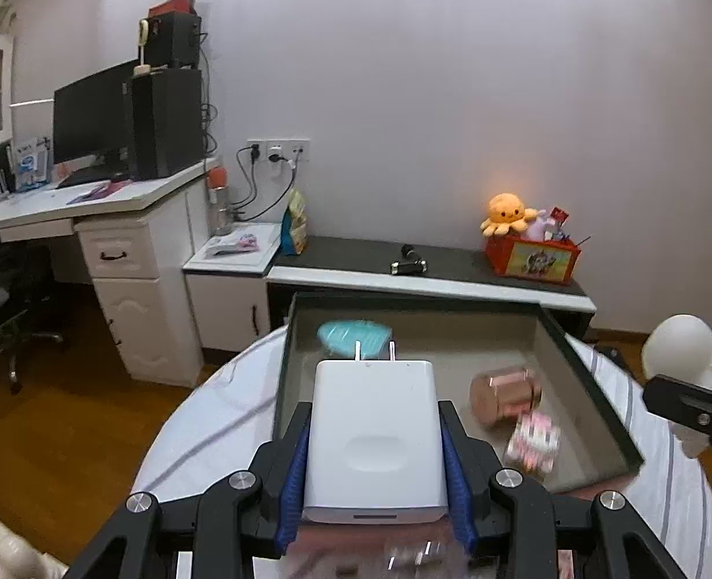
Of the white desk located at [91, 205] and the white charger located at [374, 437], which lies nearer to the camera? the white charger
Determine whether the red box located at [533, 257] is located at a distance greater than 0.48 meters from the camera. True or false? true
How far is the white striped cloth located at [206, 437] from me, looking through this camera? 0.265 meters
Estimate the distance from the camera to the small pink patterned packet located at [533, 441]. 0.242 meters
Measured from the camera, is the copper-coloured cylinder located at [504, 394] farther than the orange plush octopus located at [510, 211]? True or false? false
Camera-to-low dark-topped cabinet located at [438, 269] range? 1.237 meters
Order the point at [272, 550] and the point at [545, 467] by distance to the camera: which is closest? the point at [272, 550]
